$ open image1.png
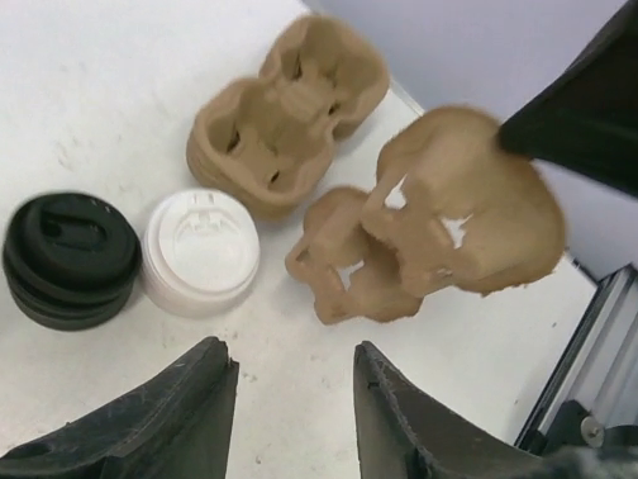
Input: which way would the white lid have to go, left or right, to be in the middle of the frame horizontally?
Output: right
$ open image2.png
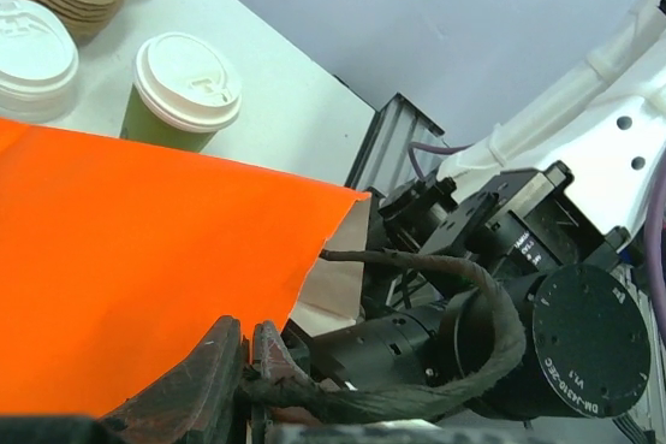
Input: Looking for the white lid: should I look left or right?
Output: left
